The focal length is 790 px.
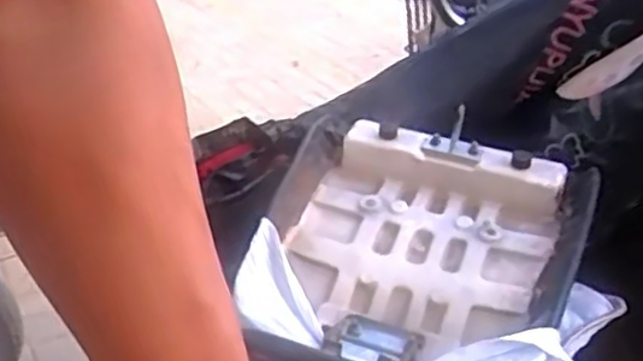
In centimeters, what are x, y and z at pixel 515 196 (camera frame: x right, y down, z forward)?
(19.7, 1.7, 80.5)

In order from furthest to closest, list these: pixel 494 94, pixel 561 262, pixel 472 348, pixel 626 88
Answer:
1. pixel 494 94
2. pixel 626 88
3. pixel 561 262
4. pixel 472 348

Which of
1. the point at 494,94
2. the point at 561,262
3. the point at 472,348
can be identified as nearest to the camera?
the point at 472,348

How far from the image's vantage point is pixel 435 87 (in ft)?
3.216

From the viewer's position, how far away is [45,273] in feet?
1.035

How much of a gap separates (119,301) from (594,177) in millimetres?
601

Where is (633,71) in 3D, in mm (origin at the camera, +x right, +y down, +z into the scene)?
(321, -112, 822)

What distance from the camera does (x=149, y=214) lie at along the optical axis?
11.99 inches

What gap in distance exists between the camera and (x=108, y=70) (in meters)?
0.297

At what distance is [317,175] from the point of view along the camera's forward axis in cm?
81.6

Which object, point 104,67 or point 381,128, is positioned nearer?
point 104,67

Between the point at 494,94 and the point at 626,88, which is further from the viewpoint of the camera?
the point at 494,94

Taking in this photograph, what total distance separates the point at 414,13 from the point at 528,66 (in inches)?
19.76

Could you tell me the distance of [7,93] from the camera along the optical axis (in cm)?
29.2

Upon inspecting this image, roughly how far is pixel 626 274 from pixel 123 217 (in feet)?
2.623

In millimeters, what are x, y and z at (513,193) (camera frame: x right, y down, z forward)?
(194, 13, 803)

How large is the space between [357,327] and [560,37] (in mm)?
411

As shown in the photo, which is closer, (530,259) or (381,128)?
(530,259)

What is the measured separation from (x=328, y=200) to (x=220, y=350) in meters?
0.507

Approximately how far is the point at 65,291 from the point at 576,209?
0.572 m

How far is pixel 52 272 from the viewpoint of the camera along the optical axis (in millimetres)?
312

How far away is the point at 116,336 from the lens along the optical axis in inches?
12.33

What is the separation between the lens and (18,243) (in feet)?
1.029
